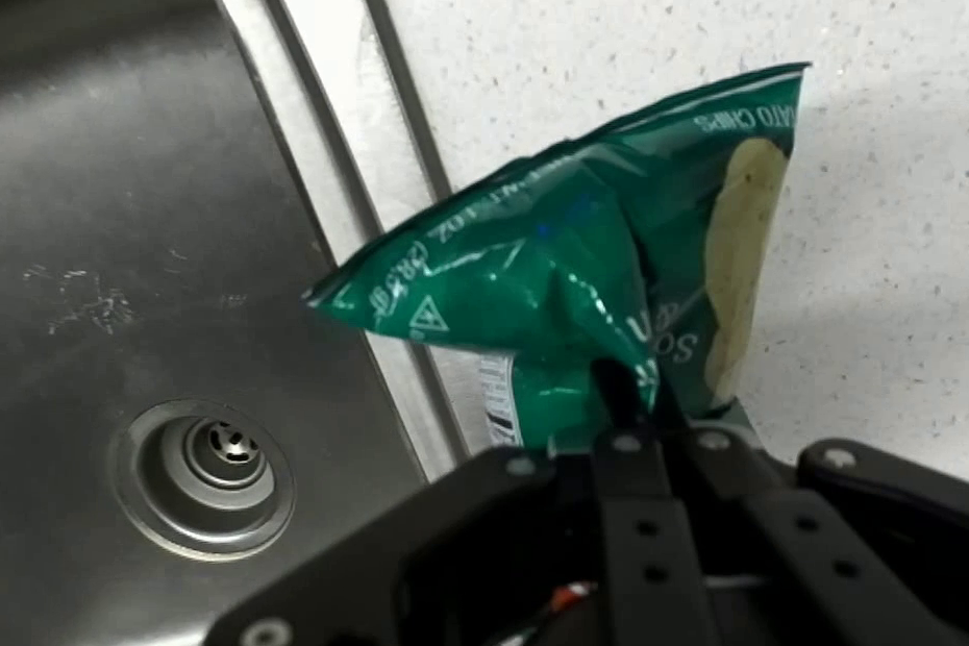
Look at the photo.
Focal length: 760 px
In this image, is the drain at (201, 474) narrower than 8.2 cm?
No.

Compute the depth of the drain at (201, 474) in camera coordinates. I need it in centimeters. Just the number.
51.4

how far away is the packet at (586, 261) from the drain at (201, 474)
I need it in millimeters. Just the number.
448

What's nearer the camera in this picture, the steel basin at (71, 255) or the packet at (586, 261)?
packet

